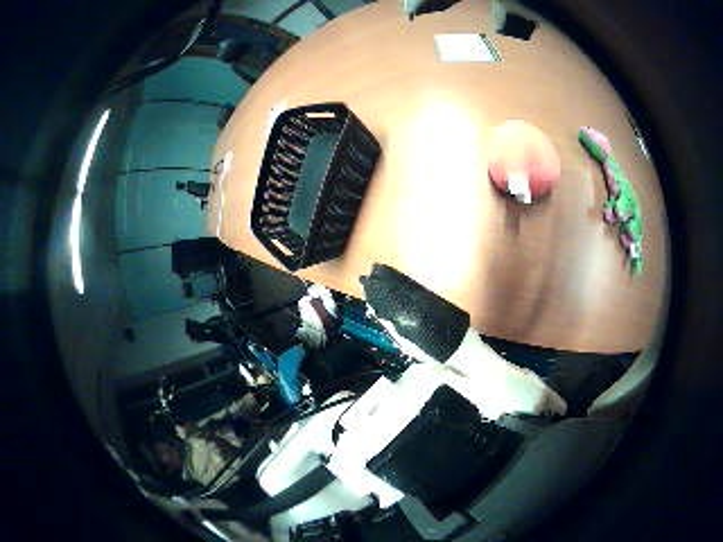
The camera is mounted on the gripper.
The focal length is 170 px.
Distance from camera: which is greater, the point at (x=326, y=217) or the point at (x=231, y=211)?
point at (x=231, y=211)
Depth reading at the point at (x=294, y=376) in centimetres? Number only.
49.7
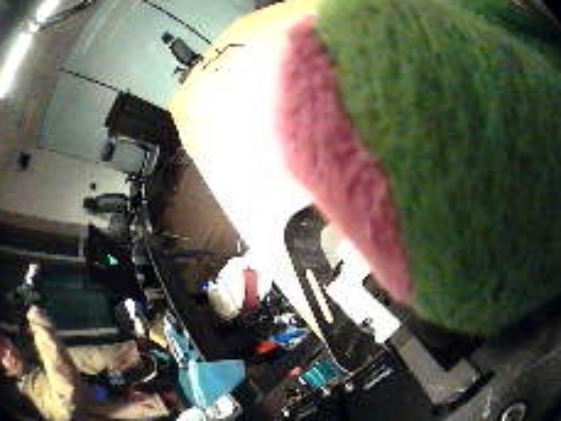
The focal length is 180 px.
Distance from camera: which is greater, the point at (x=140, y=162) or the point at (x=236, y=268)?
point at (x=140, y=162)
Depth reading at the point at (x=158, y=128) in centimetres? Number only.
272.6
